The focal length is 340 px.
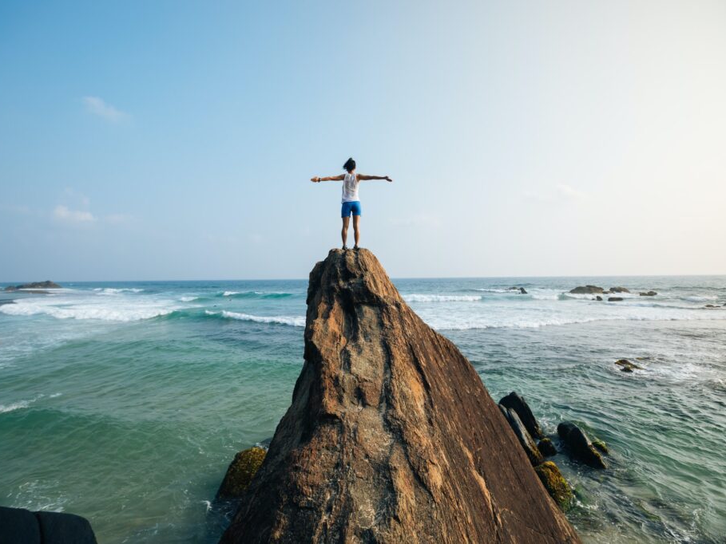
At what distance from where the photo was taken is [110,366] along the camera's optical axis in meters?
15.2

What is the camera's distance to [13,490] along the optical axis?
21.8 ft

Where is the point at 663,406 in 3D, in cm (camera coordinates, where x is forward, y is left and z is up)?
(1089, -954, -431)

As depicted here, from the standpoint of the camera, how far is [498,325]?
85.4 ft

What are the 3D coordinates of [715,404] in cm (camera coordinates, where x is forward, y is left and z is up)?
(1101, -1130, -428)

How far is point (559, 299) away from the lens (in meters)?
49.6

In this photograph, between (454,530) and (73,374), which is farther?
(73,374)

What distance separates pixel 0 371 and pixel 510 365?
21846mm

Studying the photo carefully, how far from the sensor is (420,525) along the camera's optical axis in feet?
9.89

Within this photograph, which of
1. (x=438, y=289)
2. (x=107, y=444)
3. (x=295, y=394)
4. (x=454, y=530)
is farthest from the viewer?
(x=438, y=289)

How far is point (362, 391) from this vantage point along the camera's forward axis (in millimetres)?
4039

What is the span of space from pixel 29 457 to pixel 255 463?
223 inches

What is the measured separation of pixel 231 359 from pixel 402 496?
50.1 feet

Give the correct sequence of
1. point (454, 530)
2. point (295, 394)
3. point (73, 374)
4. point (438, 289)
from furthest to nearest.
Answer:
point (438, 289), point (73, 374), point (295, 394), point (454, 530)

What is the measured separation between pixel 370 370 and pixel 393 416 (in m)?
0.66

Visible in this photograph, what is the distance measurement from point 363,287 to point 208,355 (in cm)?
1506

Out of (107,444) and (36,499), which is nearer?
(36,499)

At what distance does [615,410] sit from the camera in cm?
1070

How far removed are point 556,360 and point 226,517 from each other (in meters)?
15.7

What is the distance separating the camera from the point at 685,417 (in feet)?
33.0

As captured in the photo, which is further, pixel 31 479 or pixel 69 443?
pixel 69 443

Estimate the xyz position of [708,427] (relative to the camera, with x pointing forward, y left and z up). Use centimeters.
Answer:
(940, -945, -431)

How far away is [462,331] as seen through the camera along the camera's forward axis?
24.1m
